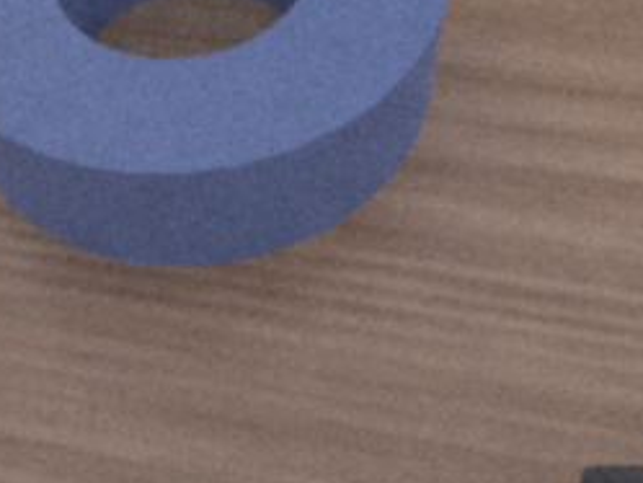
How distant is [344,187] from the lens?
0.118 m

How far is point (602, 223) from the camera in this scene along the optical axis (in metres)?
0.125

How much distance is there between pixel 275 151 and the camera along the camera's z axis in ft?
0.347

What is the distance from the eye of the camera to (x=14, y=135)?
106 mm

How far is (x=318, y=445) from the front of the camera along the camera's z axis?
0.108 m

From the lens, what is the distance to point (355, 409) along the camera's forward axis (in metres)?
0.111

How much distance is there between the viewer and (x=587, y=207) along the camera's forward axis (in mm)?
126
